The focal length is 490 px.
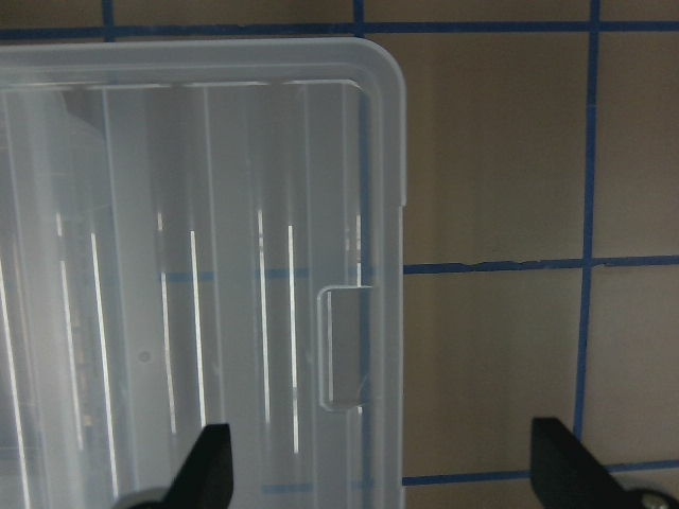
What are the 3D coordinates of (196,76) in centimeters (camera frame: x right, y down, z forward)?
(-8.8, -10.8, 29.9)

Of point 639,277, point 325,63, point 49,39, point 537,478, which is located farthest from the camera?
point 639,277

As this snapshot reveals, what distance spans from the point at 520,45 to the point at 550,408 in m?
0.380

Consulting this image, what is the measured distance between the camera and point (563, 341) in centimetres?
52.5

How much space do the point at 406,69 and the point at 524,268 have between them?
234 millimetres

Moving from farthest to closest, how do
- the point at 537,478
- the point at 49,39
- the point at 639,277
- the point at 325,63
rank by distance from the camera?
1. the point at 639,277
2. the point at 49,39
3. the point at 325,63
4. the point at 537,478

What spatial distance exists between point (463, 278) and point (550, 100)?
0.196 m

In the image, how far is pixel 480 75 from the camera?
479 millimetres

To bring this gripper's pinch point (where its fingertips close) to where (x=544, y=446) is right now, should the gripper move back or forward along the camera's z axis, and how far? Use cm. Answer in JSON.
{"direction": "back", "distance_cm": 2.5}

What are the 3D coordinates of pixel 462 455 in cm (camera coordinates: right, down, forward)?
(13.2, 22.0, 54.0)

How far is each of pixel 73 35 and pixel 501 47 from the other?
40.2cm

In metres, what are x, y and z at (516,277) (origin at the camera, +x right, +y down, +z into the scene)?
(0.181, 0.024, 0.512)

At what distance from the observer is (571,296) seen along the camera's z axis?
518 millimetres

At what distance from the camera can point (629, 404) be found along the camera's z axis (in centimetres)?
54.2

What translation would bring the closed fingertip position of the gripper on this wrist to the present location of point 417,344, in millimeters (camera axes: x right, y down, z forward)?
(68, 36, 357)

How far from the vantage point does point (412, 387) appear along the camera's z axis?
1.720ft

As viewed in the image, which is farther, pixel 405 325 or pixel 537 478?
pixel 405 325

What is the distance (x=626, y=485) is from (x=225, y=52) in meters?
0.610

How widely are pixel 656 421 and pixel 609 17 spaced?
1.420 ft

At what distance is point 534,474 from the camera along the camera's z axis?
0.144 meters

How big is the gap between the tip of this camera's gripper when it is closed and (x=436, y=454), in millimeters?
421

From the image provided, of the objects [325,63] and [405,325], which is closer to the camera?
[325,63]

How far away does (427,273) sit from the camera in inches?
19.93

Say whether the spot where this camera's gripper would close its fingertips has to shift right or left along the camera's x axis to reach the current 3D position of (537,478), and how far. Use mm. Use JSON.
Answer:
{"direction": "right", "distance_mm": 44}

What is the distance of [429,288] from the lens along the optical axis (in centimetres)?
50.9

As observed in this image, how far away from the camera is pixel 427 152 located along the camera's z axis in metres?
0.487

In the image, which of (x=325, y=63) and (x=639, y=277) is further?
(x=639, y=277)
